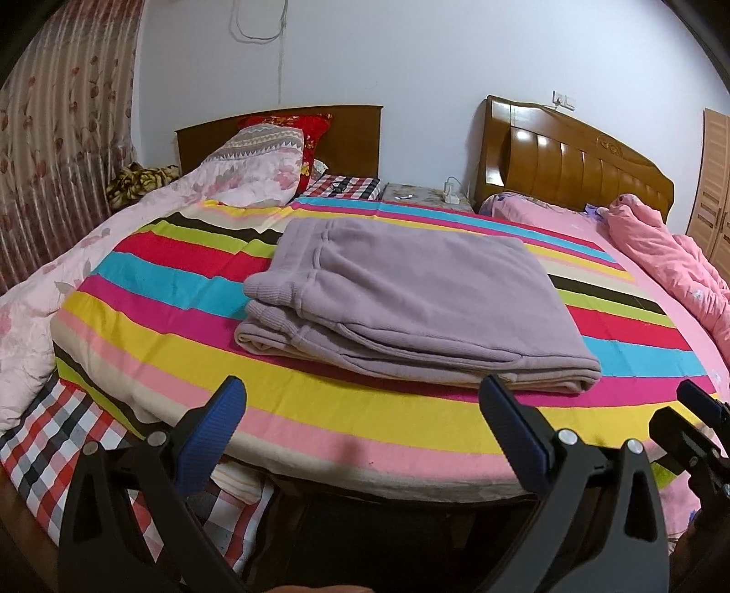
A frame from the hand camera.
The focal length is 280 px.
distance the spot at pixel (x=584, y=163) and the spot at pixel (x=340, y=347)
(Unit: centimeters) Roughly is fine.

about 190 cm

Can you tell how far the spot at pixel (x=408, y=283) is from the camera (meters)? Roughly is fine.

about 0.24 m

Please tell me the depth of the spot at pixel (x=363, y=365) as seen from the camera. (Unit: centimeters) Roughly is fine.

about 20 cm

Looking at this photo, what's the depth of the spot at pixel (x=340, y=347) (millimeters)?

about 201 mm

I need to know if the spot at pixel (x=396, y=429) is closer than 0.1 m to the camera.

no

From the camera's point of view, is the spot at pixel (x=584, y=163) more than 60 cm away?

yes

